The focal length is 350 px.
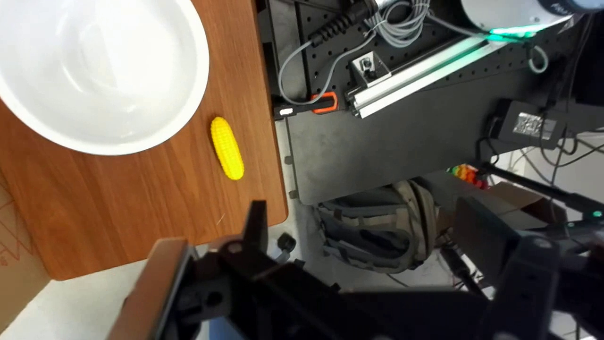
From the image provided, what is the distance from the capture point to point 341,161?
59.3 cm

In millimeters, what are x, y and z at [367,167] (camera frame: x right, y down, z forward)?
(115, -5, 612)

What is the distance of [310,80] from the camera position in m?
0.522

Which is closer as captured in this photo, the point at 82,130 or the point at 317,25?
the point at 82,130

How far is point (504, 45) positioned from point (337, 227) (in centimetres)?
85.6

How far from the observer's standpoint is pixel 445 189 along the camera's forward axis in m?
1.063

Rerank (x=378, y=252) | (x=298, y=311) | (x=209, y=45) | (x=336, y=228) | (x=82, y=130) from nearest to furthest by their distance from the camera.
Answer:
(x=298, y=311), (x=82, y=130), (x=209, y=45), (x=378, y=252), (x=336, y=228)

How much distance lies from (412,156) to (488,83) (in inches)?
7.35

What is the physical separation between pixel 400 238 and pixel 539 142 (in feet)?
1.693

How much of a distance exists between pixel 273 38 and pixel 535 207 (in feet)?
2.846

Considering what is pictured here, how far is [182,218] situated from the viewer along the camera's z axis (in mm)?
498

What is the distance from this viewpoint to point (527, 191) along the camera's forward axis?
3.322 ft

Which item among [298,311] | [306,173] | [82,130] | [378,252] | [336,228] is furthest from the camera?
[336,228]

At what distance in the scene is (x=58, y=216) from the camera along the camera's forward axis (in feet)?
1.484

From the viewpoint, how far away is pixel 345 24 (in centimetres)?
46.7

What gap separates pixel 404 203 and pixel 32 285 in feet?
2.887

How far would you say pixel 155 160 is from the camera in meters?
0.463

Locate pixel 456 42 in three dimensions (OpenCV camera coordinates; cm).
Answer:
(23.8, -20.0, 53.7)

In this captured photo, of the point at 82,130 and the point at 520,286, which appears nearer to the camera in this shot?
the point at 520,286

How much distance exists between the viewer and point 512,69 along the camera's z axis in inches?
24.44

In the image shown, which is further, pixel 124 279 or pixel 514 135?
pixel 124 279

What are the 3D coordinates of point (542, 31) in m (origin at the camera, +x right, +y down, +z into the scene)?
(0.420, -0.243, 0.605)

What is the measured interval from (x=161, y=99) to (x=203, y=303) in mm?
374
